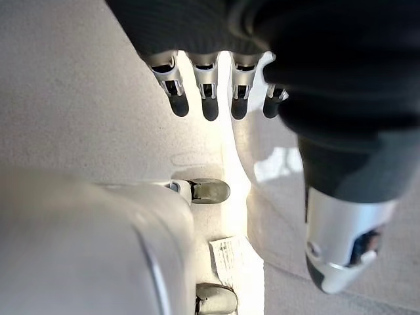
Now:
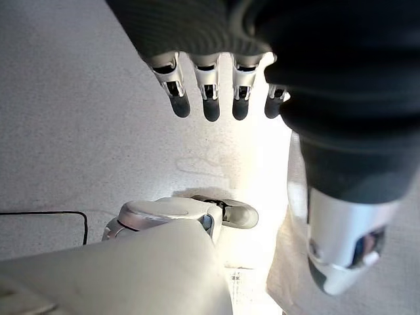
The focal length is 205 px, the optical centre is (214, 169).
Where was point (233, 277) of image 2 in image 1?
[221, 248]
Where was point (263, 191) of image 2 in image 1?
[227, 163]
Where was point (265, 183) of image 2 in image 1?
[227, 154]
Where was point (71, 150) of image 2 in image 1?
[26, 177]
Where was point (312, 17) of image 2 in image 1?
on the gripper
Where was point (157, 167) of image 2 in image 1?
[117, 168]
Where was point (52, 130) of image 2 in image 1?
[0, 162]
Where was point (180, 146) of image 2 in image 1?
[135, 142]
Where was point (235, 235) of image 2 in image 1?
[211, 210]
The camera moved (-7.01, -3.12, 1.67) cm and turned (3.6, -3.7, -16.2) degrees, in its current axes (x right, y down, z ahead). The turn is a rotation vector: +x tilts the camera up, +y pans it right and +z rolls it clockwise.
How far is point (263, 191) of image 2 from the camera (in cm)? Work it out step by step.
Same point in image 1: (227, 163)
Lens distortion: small
Corrected for the turn = (227, 163) rotated by (-3.6, 3.7, 16.2) degrees = (240, 181)
Parallax in x = 240 - 263 = -23 px
Pixels from centre = 240 - 214 = 26 px
Depth = (focal length × move right - pixels from centre × move ahead) / parallax = (205 × (-7.01) - 26 × 1.67) / (-23) = (-1437.05 - 43.42) / (-23) = -1480.47 / (-23) = 64.4 cm
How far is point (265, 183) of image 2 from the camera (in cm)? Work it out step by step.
Same point in image 1: (227, 154)
Lens distortion: small
Corrected for the turn = (227, 154) rotated by (-3.6, 3.7, 16.2) degrees = (242, 173)
Parallax in x = 242 - 265 = -23 px
Pixels from centre = 242 - 214 = 28 px
Depth = (focal length × move right - pixels from centre × move ahead) / parallax = (205 × (-7.01) - 28 × 1.67) / (-23) = (-1437.05 - 46.76) / (-23) = -1483.81 / (-23) = 64.5 cm
